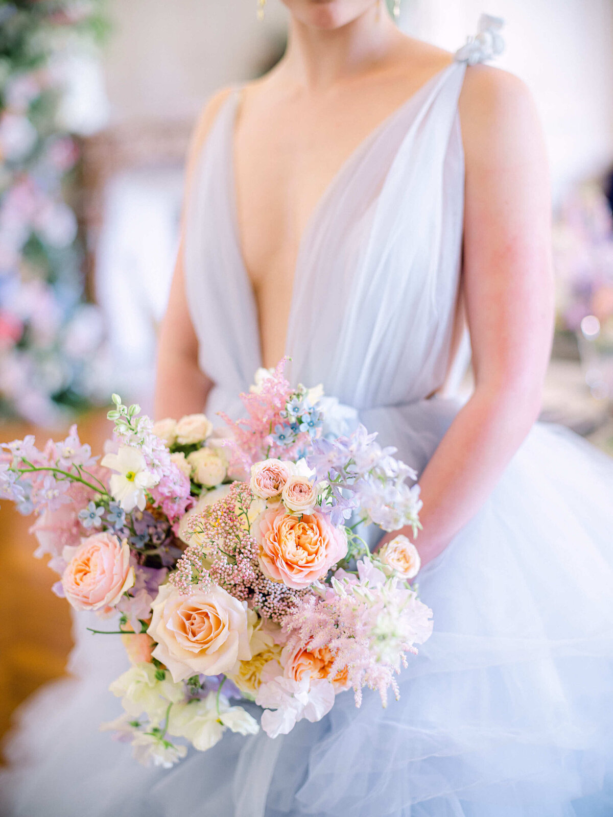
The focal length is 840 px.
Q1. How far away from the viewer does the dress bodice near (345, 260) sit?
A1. 0.834 metres

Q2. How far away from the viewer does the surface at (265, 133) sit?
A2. 0.953 metres

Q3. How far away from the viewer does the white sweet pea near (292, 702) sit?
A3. 0.647 metres

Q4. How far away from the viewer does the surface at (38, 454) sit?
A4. 0.684 metres

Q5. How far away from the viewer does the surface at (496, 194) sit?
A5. 0.782 metres

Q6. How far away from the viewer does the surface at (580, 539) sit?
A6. 0.807 metres

